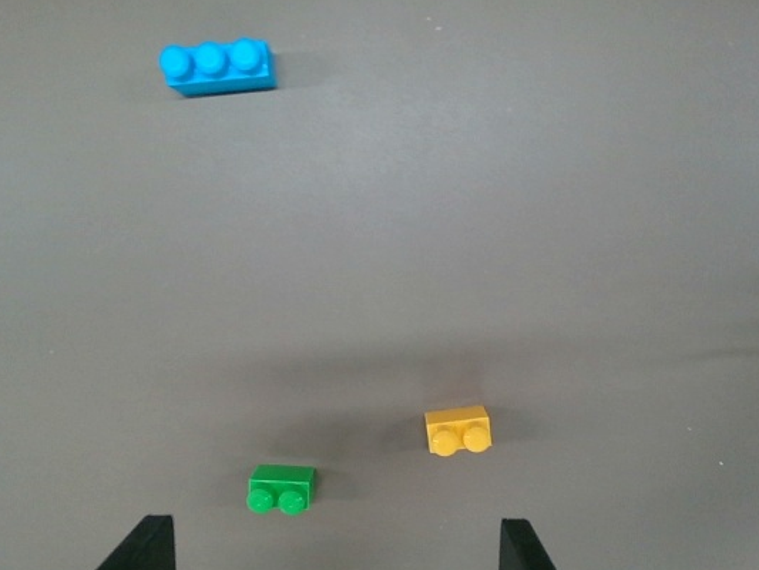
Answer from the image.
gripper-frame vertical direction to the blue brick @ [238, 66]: up
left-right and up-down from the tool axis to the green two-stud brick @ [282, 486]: 3 in to the left / 6 in down
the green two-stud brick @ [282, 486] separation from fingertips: 16 in
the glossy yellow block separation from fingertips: 16 in
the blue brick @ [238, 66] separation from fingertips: 18 in
